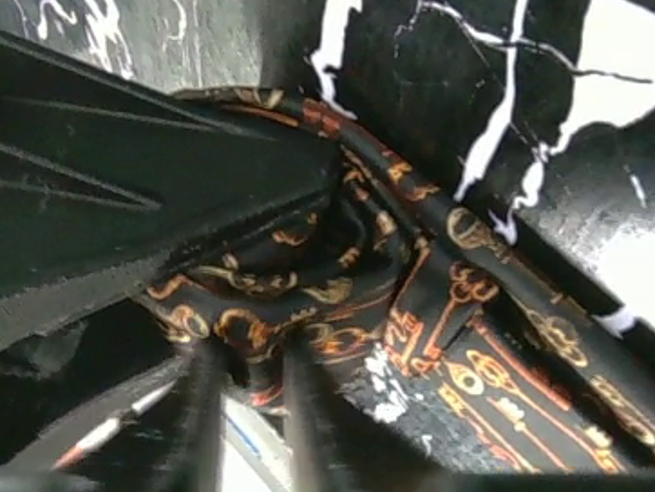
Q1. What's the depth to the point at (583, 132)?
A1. Around 102 millimeters.

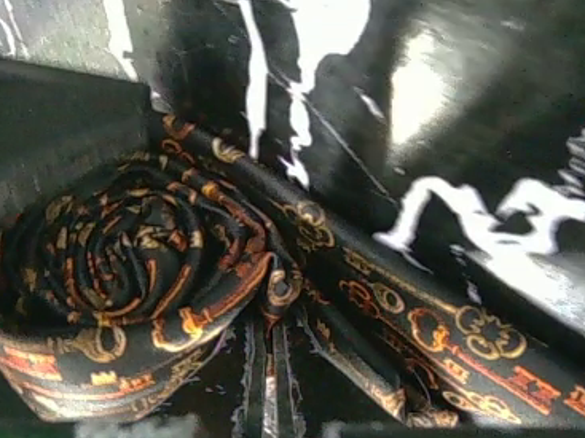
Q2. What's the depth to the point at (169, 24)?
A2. Around 113 millimeters.

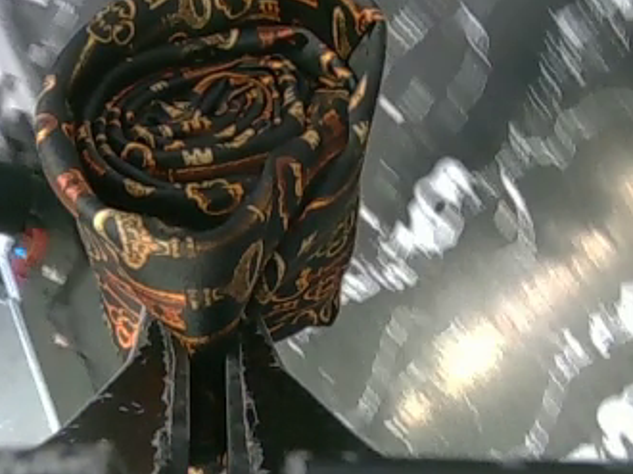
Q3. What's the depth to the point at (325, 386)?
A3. Around 415 millimeters.

